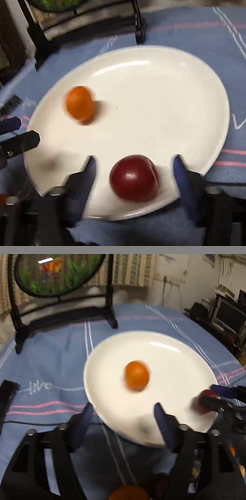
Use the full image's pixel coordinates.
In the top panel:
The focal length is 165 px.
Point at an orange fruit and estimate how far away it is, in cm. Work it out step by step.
Position in the image: (79, 103)
Endpoints: (66, 111), (94, 100)
Span in the image = √((94 - 66)² + (111 - 100)²) = 30 px
Actual span ≈ 3.8 cm
Depth = focal length · actual span / span in the image = 165 · 3.8 / 30 = 20.9 cm
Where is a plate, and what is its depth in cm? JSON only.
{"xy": [165, 70], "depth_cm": 23.0}
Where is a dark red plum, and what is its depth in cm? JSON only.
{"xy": [133, 178], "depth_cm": 9.8}
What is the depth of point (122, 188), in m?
0.10
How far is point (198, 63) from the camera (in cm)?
19.5
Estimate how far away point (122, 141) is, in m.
0.18
